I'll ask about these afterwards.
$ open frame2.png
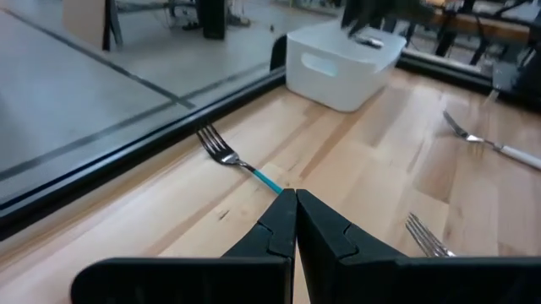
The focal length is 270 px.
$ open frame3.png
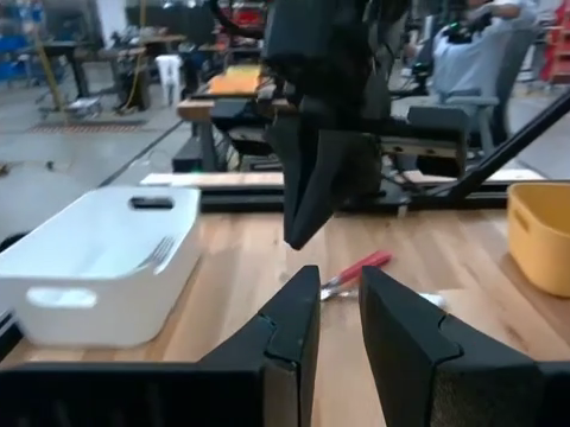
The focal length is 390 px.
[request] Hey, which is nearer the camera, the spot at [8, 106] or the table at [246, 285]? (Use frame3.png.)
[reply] Checking the spot at [8, 106] against the table at [246, 285], the one with less depth is the table at [246, 285].
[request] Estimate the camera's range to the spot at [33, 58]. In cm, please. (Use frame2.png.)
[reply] The depth of the spot at [33, 58] is 239.6 cm.
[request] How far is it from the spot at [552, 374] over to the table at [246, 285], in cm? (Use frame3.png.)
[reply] The segment joining the spot at [552, 374] and the table at [246, 285] has a length of 41.0 cm.
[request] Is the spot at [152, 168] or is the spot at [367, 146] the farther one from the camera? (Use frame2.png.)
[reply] Of the spot at [152, 168] and the spot at [367, 146], the one farther from the camera is the spot at [367, 146].
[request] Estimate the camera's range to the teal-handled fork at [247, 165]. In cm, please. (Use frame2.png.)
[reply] In camera coordinates, the teal-handled fork at [247, 165] has a depth of 28.7 cm.
